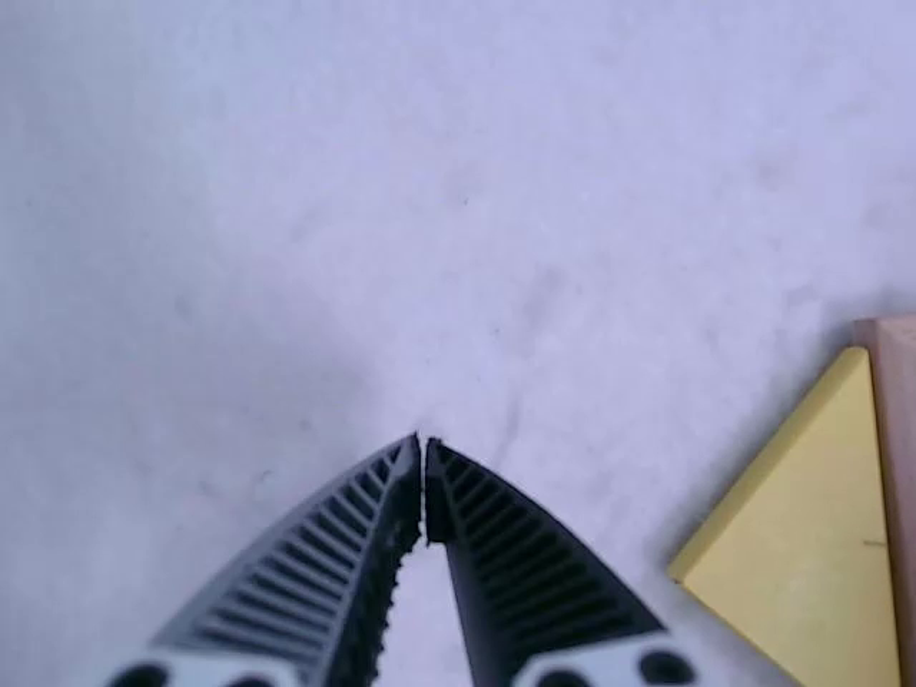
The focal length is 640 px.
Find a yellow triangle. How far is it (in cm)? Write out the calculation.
Pixel: (816, 544)
Endpoints: (692, 533), (885, 515)
Apparent span = sqrt((885 - 692)^2 + (533 - 515)^2) = 194 px
True span: about 4.4 cm
Distance = focal length * true span / apparent span = 640 * 4.4 / 194 = 14.5 cm
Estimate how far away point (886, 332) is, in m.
0.15
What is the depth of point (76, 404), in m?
0.16
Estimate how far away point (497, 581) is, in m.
0.10
